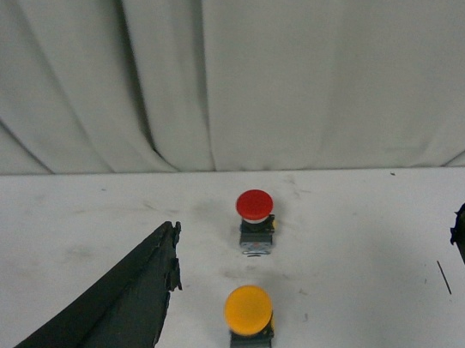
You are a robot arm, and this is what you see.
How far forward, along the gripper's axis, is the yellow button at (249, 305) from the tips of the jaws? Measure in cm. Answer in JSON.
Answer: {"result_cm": 9.4}
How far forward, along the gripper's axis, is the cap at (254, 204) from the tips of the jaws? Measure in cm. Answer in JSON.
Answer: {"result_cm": 19.5}
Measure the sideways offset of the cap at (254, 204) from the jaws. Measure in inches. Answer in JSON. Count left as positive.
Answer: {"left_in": 1.2}
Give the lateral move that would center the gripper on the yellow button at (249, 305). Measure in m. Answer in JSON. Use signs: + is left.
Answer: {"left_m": 0.029}
